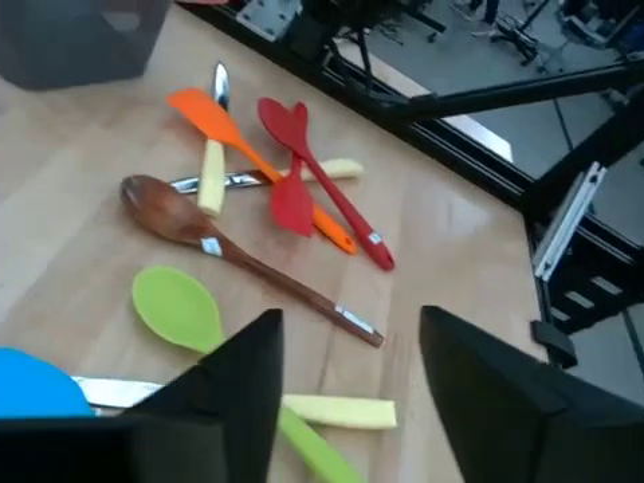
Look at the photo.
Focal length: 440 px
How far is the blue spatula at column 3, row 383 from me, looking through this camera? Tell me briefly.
Approximately 21 centimetres.
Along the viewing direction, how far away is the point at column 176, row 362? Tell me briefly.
About 26 centimetres from the camera.
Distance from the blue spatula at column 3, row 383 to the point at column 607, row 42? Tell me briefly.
They're about 507 centimetres apart.
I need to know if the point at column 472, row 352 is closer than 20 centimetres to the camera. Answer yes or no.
Yes.
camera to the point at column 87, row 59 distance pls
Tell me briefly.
Close to 33 centimetres.
